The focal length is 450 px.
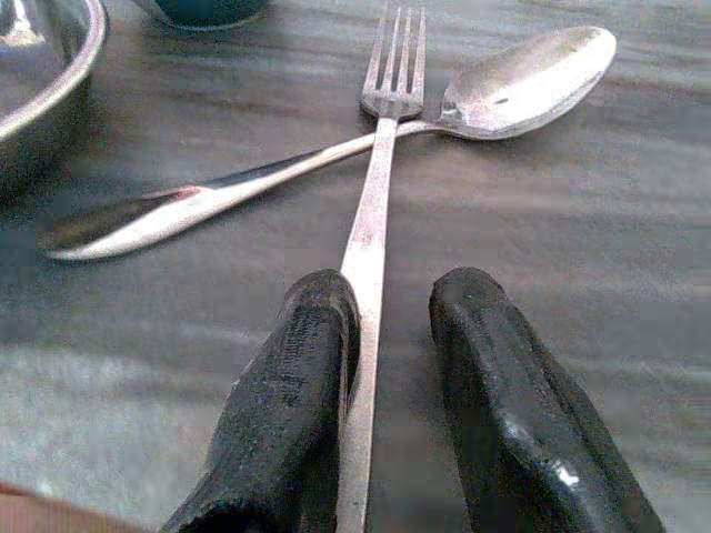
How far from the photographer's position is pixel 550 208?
126mm

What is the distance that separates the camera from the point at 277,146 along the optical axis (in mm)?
136

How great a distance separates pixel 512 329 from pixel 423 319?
31 mm

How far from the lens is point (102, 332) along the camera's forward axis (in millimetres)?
99

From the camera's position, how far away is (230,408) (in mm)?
63

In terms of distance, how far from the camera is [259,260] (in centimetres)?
11.1

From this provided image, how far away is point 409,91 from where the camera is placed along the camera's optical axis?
0.512ft

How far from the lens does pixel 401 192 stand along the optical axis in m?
0.132

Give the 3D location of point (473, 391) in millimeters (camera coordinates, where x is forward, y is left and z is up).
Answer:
(70, -20, -22)

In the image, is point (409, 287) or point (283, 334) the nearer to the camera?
point (283, 334)

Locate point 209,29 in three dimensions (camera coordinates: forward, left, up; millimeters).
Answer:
(180, 56, 90)

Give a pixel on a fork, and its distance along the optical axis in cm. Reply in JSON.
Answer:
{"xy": [378, 189], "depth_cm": 12.8}

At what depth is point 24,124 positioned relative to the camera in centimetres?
10.3

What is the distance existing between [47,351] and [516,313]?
9.7cm

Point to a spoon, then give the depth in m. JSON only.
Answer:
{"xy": [522, 82], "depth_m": 0.147}

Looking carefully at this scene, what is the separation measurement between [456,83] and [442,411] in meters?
0.111

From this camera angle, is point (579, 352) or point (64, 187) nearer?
point (579, 352)

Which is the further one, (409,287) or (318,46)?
(318,46)
